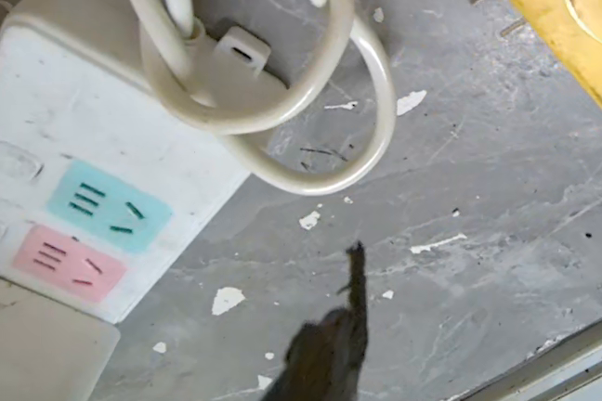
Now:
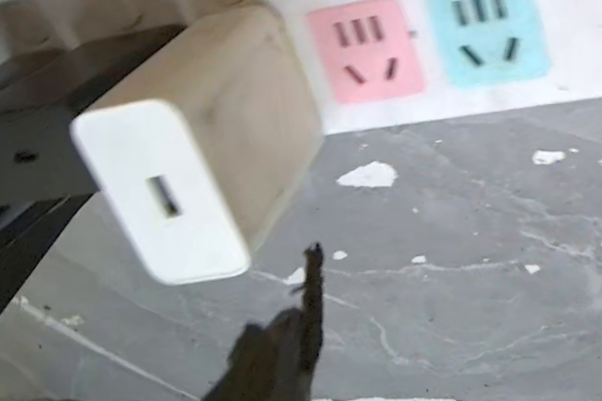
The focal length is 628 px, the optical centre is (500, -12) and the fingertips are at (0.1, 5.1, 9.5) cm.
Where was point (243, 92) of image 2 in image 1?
out of view
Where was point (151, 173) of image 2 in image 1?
out of view
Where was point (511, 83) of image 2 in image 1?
[162, 230]
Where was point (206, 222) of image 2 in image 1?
out of view
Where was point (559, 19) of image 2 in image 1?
[134, 173]
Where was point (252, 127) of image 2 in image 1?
out of view
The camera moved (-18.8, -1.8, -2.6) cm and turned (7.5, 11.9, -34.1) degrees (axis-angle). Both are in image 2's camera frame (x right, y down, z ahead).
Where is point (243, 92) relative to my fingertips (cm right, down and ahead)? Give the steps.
Match in image 1: out of view, so can't triangulate
Depth by eye: about 18.1 cm
Right of the camera: about -7.4 cm
Down from the camera: about 2.8 cm
Offset = (right, down, depth) - fingertips = (-7.4, 2.8, 18.1) - (0.1, 5.1, 9.5) = (-7.5, -2.3, 8.6) cm
Between the fingers? no
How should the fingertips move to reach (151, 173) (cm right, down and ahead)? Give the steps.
Match in image 1: out of view, so can't triangulate
Depth by eye: about 16.4 cm
Right of the camera: about -9.2 cm
Down from the camera: about 4.5 cm
Offset = (right, down, depth) - fingertips = (-9.2, 4.5, 16.4) - (0.1, 5.1, 9.5) = (-9.3, -0.6, 6.9) cm
Between the fingers? no
